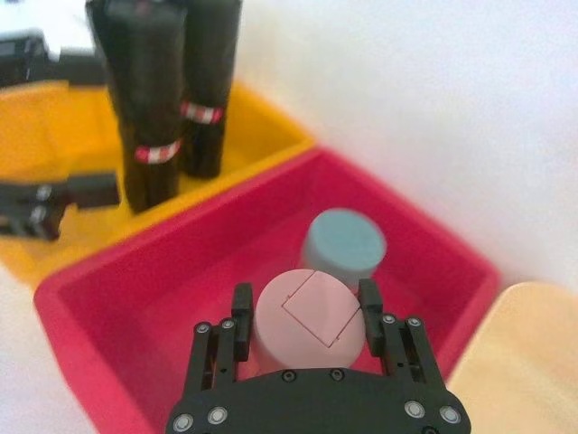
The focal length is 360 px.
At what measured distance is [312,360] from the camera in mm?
123

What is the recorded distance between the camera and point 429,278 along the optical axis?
27.8 cm

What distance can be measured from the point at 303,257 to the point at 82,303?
0.13 m

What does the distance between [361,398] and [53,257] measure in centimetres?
17.3

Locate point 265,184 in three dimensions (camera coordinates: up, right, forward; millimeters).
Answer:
(24, -19, 265)

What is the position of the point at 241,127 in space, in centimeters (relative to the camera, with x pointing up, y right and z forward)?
(9.0, -4.9, 35.4)

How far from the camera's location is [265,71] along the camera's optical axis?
0.35m

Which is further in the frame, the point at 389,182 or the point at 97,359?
the point at 389,182

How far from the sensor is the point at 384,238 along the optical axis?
29.1 centimetres

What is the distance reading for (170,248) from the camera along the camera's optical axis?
22.4 cm

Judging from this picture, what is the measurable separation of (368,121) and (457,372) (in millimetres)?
199

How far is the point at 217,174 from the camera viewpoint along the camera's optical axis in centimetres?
35.0

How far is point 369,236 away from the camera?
0.23m

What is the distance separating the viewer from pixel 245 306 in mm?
137

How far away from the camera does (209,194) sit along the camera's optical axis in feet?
0.79

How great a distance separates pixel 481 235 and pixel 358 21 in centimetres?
18.9

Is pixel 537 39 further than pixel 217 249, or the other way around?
pixel 217 249

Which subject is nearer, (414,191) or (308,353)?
(308,353)

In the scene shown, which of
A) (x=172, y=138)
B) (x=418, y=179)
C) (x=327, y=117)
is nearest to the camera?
(x=172, y=138)

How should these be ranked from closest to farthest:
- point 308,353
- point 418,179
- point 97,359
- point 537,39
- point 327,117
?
1. point 308,353
2. point 97,359
3. point 537,39
4. point 418,179
5. point 327,117

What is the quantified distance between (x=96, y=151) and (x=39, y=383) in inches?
8.28

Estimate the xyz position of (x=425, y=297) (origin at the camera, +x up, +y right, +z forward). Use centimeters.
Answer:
(-6.6, 11.0, 28.7)

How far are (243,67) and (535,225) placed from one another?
0.29 meters
